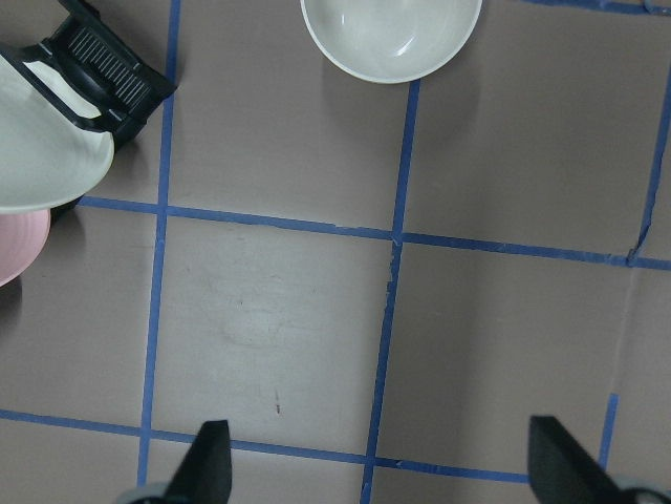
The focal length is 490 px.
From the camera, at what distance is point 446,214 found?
1.600 feet

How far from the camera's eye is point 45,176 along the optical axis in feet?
1.352

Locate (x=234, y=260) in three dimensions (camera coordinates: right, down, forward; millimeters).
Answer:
(-107, 7, 499)

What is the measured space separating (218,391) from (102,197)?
0.762 ft

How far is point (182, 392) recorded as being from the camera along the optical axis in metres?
0.515

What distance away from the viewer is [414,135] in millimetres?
480

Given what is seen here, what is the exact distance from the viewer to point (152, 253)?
50.0cm

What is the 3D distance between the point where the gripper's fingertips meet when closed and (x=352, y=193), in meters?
0.348

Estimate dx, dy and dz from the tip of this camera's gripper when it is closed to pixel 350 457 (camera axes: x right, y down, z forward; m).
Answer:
(0.001, 0.158, 0.356)

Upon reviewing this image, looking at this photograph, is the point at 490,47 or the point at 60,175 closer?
the point at 60,175

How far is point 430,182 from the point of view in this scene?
0.485 meters

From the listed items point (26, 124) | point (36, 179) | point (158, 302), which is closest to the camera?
point (36, 179)

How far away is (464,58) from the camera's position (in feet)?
1.546

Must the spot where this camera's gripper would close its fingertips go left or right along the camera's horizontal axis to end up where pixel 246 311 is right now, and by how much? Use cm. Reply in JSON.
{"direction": "left", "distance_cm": 10.7}

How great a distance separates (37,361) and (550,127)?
58.0 centimetres

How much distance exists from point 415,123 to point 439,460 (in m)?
0.350

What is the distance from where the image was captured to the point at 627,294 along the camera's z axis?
49.0cm

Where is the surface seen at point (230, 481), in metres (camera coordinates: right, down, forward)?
(-0.032, 0.068, 0.146)

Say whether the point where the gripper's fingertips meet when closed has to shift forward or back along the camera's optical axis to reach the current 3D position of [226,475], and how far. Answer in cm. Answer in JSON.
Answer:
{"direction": "back", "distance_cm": 1.8}

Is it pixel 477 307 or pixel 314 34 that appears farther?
pixel 477 307

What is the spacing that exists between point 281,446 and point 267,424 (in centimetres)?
2.8

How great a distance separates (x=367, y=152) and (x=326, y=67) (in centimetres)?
9.1

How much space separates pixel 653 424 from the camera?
1.651 feet

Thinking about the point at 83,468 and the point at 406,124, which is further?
the point at 83,468

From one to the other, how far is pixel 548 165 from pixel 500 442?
28.9 centimetres

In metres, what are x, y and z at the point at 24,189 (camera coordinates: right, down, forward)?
(-0.252, -0.052, 0.390)

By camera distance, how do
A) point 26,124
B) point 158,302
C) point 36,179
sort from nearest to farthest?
point 36,179 → point 26,124 → point 158,302
